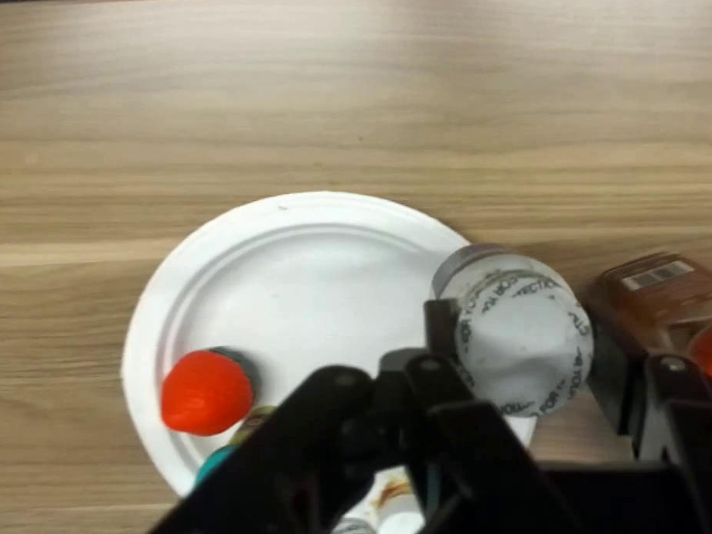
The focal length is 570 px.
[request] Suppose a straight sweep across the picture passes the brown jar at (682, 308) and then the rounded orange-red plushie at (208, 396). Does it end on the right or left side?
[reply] left
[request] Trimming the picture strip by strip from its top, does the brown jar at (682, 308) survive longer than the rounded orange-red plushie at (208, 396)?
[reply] no
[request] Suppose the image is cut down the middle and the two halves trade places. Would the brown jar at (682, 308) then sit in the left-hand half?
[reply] yes
